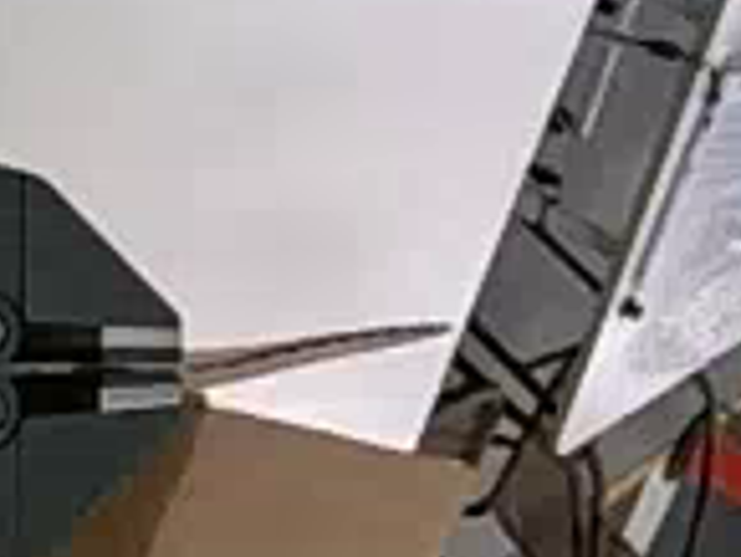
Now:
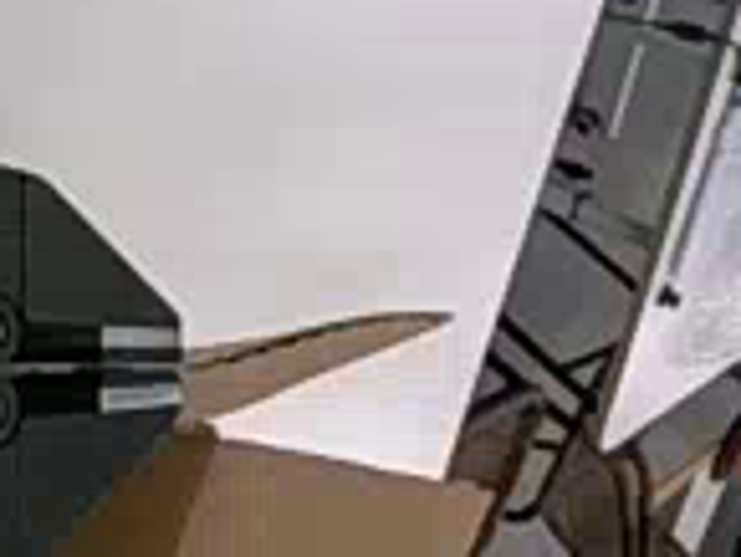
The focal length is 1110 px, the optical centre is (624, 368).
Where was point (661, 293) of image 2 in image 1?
[624, 304]
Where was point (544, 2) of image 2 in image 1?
[523, 32]
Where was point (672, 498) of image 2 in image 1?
[623, 498]
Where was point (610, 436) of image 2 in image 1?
[566, 442]
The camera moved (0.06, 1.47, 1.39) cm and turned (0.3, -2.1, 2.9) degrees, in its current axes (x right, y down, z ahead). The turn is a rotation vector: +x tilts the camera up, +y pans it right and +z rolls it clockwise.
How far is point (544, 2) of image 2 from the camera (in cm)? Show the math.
Match in image 1: (523, 32)
Lens distortion: small
Without the rotation = (523, 32) rotated by (-0.3, 2.1, -2.9) degrees = (547, 44)
Shift in y = 44 − 2 = 42 px
Pixels from centre = 44 − 368 = -324 px
Depth = (focal length × move down − pixels from centre × move ahead) / shift = (1110 × 1.47 − (-324) × 1.39) / 42 = (1631.7 − (-450.36)) / 42 = 2082.06 / 42 = 49.6 cm
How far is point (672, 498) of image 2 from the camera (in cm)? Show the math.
Match in image 1: (623, 498)
Lens distortion: small
Without the rotation = (623, 498) rotated by (-0.3, 2.1, -2.9) degrees = (670, 503)
Shift in y = 503 − 498 = 5 px, too small to triangulate
Estimated depth ≈ 473.7 cm
